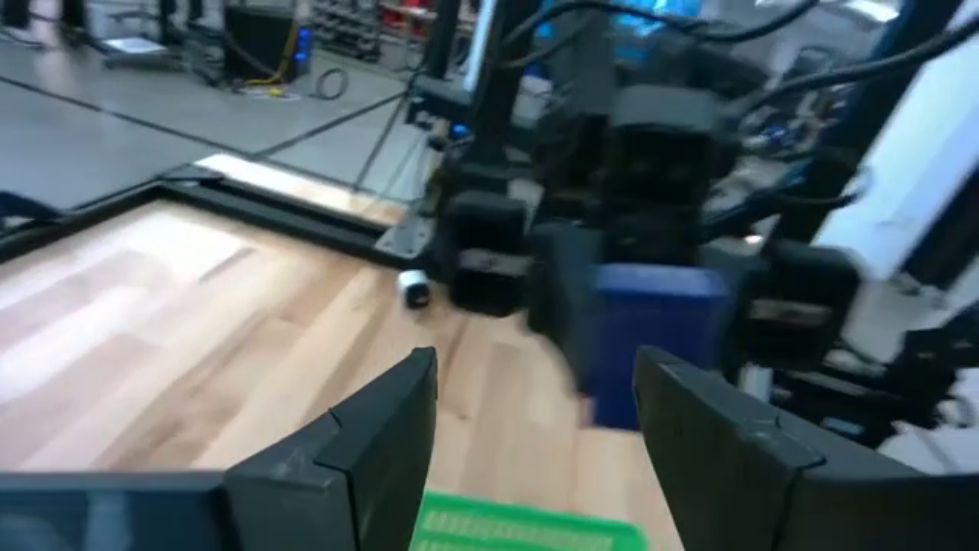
<question>Suppose you drive the end effector forward by 2.2 centimetres. Would you still come up short of the dark blue block seen at (661,300)?</question>
<answer>yes</answer>
<question>Does the dark blue block seen at (661,300) lie left or right of the jaws?</question>
<answer>right</answer>
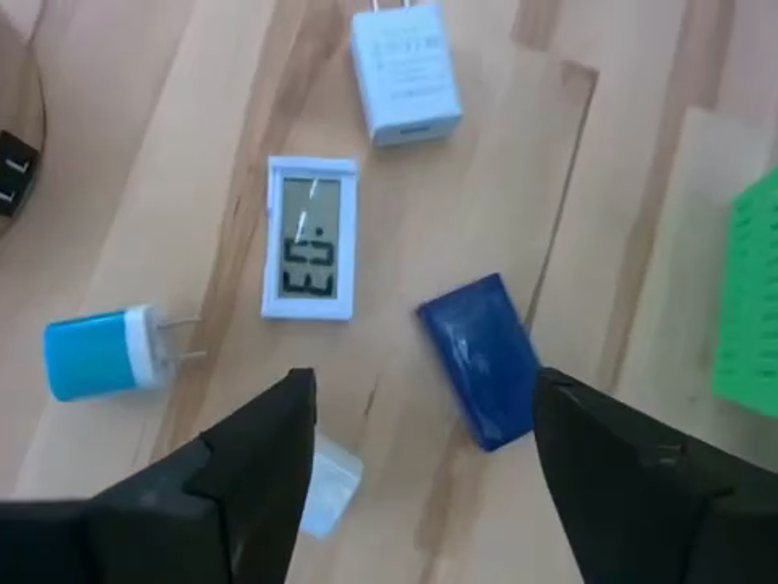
<question>Suppose you drive the end effector forward by 6.9 centimetres. Would you still come up short of the small dark tag?</question>
<answer>yes</answer>
<question>Does the small dark tag lie left or right of the jaws?</question>
<answer>left</answer>
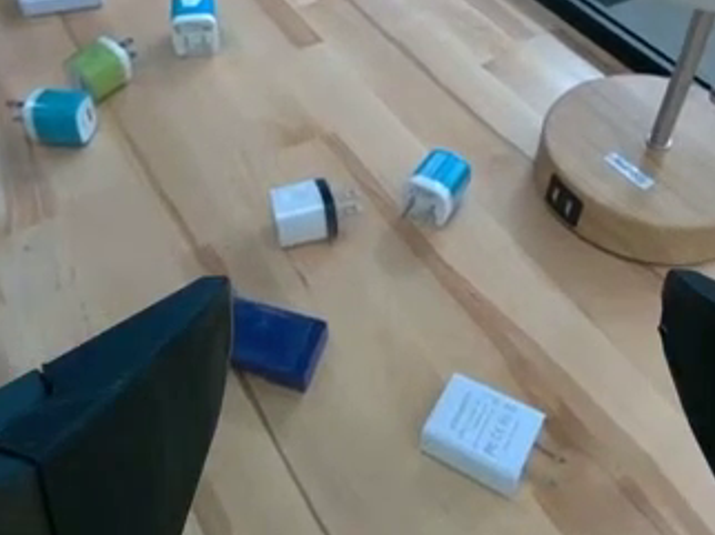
<question>Suppose you drive the end effector forward by 9 centimetres. Would you still come up short of the dark blue block?</question>
<answer>yes</answer>
<question>Does the dark blue block lie left or right of the jaws?</question>
<answer>left</answer>
